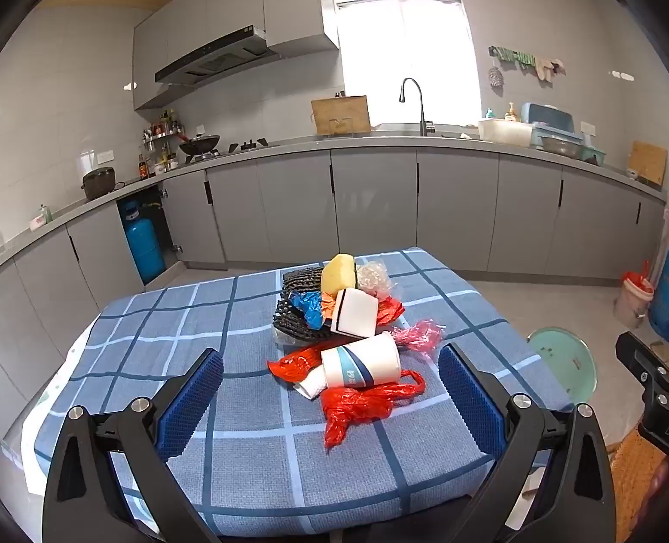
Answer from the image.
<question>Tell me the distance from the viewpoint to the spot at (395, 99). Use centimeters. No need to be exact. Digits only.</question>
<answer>149</answer>
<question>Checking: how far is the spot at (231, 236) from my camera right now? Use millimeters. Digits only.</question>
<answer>1632</answer>
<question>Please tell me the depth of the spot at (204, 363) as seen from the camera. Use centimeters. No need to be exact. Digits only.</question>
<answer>9</answer>
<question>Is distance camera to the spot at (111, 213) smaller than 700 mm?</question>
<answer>No</answer>
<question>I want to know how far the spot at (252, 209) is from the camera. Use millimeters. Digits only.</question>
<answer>1500</answer>
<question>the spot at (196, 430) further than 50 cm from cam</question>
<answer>No</answer>
